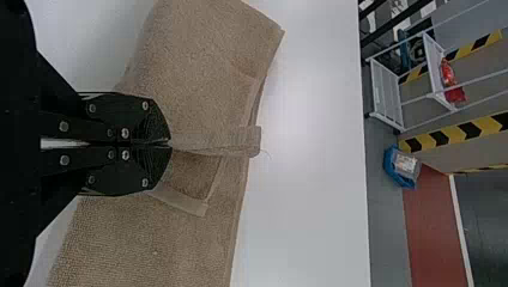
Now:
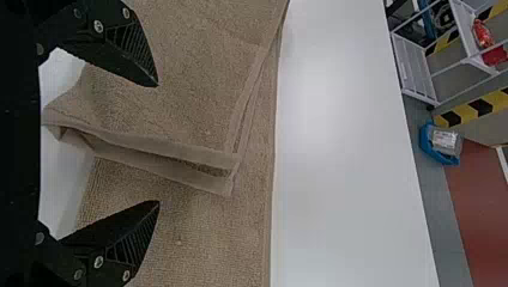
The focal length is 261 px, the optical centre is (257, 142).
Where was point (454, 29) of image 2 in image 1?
[425, 64]
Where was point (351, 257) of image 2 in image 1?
[300, 274]
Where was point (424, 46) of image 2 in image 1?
[399, 74]
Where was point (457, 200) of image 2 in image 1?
[409, 220]
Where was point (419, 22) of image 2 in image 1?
[397, 51]
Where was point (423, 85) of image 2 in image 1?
[393, 111]
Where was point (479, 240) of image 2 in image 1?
[423, 258]
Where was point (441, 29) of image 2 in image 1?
[414, 61]
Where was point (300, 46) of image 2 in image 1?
[280, 82]
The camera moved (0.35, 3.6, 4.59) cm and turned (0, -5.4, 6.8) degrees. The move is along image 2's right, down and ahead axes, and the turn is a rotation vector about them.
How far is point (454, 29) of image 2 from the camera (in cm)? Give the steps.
Same point in image 1: (425, 64)
Lens distortion: small
Corrected for the turn = (425, 64) rotated by (0, 5.4, -6.8) degrees = (451, 37)
Parallax in y = 37 - 29 = 8 px, too small to triangulate
Estimated depth ≈ 201.4 cm
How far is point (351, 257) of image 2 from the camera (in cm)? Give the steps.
Same point in image 1: (300, 274)
Lens distortion: small
Corrected for the turn = (300, 274) rotated by (0, 5.4, -6.8) degrees = (342, 269)
Parallax in y = 269 - 257 = 12 px
Pixels from centre = 269 - 142 = 127 px
Depth = (focal length · move down - pixels from centre · move ahead) / parallax = (261 · 3.6 - 127 · 4.59) / 12 = (939.6 - 582.93) / 12 = 356.67 / 12 = 29.7 cm
